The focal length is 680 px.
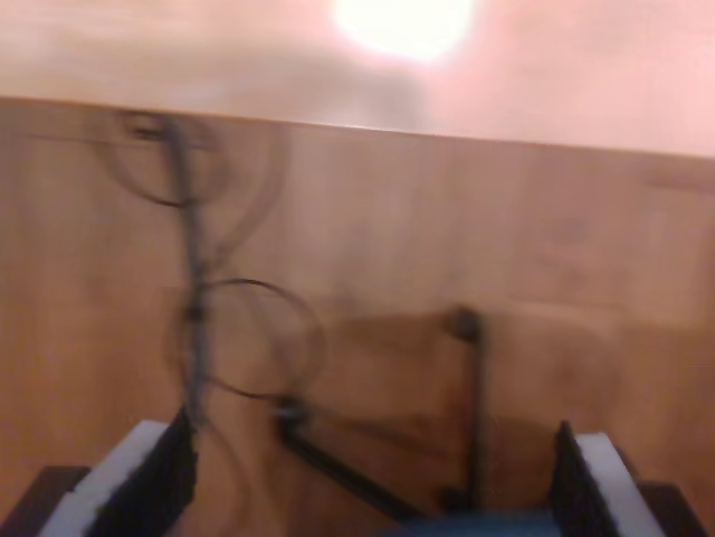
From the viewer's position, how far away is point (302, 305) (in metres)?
0.31

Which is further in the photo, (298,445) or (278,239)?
(298,445)

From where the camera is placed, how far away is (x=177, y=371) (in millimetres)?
317

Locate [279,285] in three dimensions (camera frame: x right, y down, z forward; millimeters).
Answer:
(-39, 9, 306)

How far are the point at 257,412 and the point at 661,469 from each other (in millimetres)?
204

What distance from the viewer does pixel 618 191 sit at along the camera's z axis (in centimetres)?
29.9

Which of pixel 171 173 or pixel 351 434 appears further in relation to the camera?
pixel 351 434

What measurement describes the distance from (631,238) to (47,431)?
284mm

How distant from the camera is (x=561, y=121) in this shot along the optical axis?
0.32m

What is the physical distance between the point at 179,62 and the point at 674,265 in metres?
0.24

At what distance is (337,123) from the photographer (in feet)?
1.01

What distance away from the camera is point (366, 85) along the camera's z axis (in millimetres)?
314

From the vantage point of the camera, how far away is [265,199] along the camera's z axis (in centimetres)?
29.4

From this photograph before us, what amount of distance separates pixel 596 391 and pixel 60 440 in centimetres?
25.6

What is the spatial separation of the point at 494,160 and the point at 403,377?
0.11m

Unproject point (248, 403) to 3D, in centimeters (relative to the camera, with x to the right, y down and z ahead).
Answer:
(-5.6, 6.5, 32.3)

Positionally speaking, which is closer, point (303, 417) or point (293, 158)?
point (293, 158)

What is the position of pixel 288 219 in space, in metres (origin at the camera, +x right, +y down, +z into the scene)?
(-0.034, -0.020, 0.297)

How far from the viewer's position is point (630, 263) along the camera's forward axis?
30.9cm

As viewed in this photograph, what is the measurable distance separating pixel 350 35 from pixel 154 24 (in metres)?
0.09

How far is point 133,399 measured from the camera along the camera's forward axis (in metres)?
0.32
